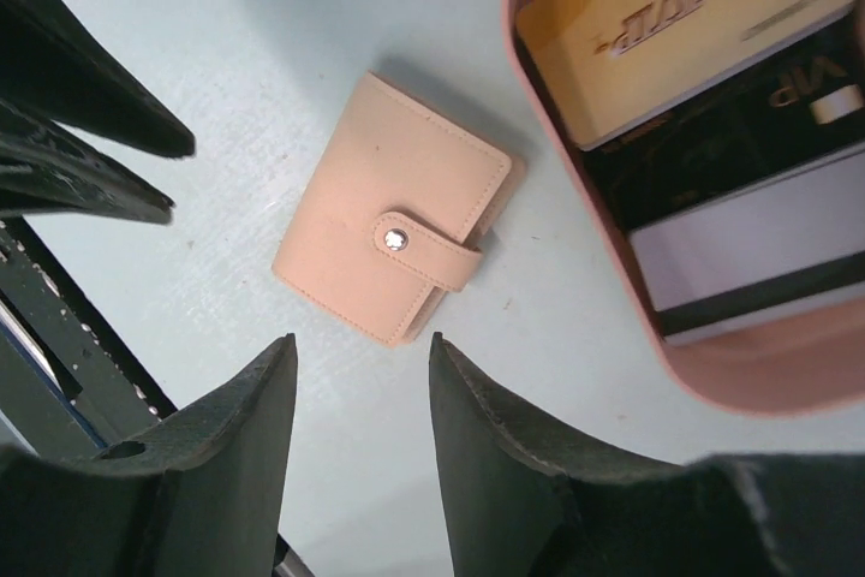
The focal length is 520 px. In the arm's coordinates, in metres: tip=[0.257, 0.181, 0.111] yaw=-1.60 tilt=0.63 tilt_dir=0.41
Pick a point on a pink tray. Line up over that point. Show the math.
Pink tray: at (781, 367)
Spot straight below the gripper: (420, 267)
Error right in the picture ≈ 0.142 m
Error up in the picture ≈ -0.028 m
Picture right, in the arm's axes = (cos(yaw), sin(yaw)) = (cos(-1.60), sin(-1.60)) = (-0.029, -1.000)
Picture up, in the arm's axes = (-sin(yaw), cos(yaw)) = (1.000, -0.029)
Move = error right * picture right + error up * picture up = 0.142 * (-0.029, -1.000) + (-0.028) * (1.000, -0.029) = (-0.032, -0.141) m
New position = tip + move = (0.257, 0.181) + (-0.032, -0.141) = (0.225, 0.040) m
Length of the move = sqrt((-0.032)^2 + (-0.141)^2) = 0.145 m
Lined up to begin with (within 0.02 m)? 0.145 >= 0.02, so no
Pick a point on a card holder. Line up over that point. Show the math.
Card holder: at (410, 186)
Spot straight below the gripper: (420, 267)
Error right in the picture ≈ -0.006 m
Error up in the picture ≈ 0.034 m
Picture right, in the arm's axes = (cos(yaw), sin(yaw)) = (cos(-1.60), sin(-1.60)) = (-0.029, -1.000)
Picture up, in the arm's axes = (-sin(yaw), cos(yaw)) = (1.000, -0.029)
Move = error right * picture right + error up * picture up = -0.006 * (-0.029, -1.000) + 0.034 * (1.000, -0.029) = (0.034, 0.005) m
New position = tip + move = (0.257, 0.181) + (0.034, 0.005) = (0.291, 0.186) m
Length of the move = sqrt(0.034^2 + 0.005^2) = 0.034 m
Lined up to begin with (within 0.02 m)? 0.034 >= 0.02, so no
